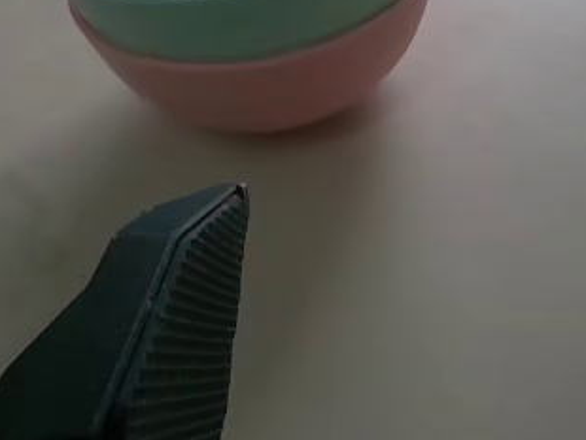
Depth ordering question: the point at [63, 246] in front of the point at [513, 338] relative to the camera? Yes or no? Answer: no
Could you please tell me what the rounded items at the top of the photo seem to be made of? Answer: Probably smooth plastic
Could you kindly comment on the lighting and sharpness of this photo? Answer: The photo is rather dim and soft, with blurry detail and gentle shadows on the surface.
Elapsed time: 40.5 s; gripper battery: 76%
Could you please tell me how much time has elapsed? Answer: The elapsed time is 40.5 s.
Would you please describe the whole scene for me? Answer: A dark, ridged gripper finger reaches in from the lower left over a plain, pale surface. At the top, a green rounded item sits inside a pink one, and both are cut off by the edge of the photo. The rest of the surface in view looks empty.
